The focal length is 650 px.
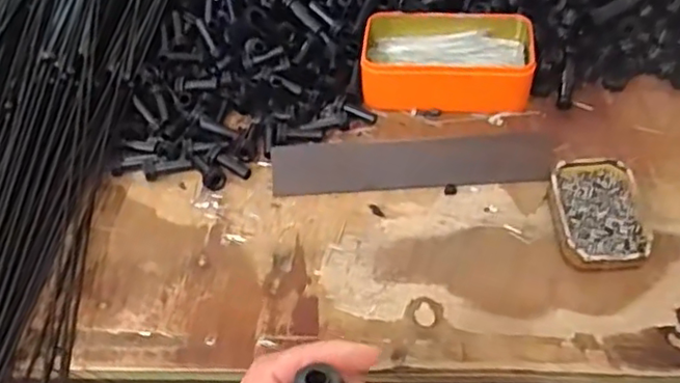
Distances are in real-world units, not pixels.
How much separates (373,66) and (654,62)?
0.242m

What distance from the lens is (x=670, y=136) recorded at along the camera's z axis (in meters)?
0.521

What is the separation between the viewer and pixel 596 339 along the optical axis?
1.382 feet

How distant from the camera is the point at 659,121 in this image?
1.744 feet

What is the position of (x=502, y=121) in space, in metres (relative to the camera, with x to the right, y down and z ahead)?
(0.138, -0.059, 0.548)

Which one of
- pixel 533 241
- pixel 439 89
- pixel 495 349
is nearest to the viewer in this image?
pixel 495 349

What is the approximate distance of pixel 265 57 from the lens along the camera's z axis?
0.575 m

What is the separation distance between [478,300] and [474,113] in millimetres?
178

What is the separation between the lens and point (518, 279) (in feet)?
1.504

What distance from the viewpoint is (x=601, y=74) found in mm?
560

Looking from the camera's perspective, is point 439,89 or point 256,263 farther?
point 439,89

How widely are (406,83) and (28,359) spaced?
353mm

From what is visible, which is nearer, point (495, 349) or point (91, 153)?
point (495, 349)

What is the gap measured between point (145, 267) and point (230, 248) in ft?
0.209

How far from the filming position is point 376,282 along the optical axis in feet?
1.523

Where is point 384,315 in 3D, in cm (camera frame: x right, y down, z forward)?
(3.1, 8.5, 44.6)

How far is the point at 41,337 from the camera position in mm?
448

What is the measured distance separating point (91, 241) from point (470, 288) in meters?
0.287

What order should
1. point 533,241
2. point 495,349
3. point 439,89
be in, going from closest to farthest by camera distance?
point 495,349, point 533,241, point 439,89

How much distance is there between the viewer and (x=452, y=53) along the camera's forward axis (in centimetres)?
58.7

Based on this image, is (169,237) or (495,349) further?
(169,237)

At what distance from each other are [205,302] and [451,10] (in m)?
0.328

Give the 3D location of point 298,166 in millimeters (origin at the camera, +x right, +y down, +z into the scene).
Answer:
(-33, -20, 519)
